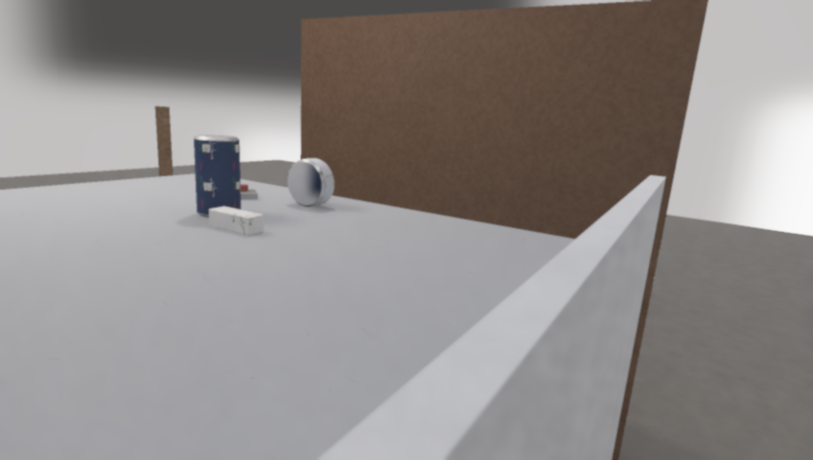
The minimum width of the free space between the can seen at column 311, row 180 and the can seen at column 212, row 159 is 10.5 centimetres.
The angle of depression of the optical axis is 14°.
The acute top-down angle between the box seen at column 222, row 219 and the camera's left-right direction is 29°.
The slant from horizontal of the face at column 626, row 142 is 90°.
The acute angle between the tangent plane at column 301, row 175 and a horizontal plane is 90°.
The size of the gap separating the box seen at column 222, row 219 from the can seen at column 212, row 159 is 3.2 centimetres.
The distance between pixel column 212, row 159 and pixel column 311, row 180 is 17.6 centimetres.
